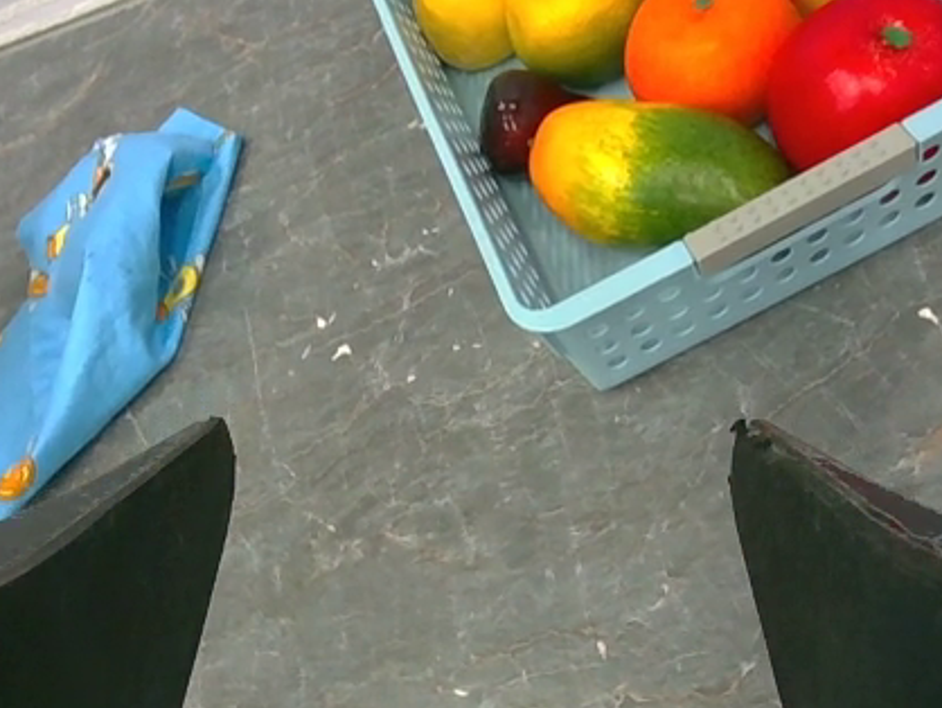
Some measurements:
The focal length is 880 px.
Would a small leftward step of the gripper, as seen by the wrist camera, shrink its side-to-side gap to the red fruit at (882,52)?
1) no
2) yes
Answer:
1
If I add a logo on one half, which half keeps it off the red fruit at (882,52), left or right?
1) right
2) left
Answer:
2
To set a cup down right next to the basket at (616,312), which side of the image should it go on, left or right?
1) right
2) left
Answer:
1
